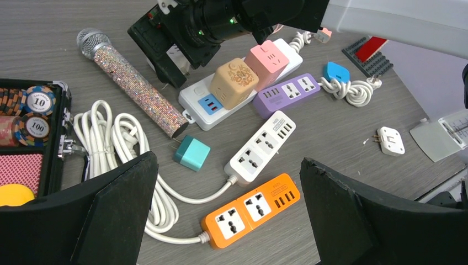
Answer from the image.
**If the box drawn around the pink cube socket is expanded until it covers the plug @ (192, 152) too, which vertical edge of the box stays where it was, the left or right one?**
Right.

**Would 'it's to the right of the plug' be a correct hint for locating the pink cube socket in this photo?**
Yes.

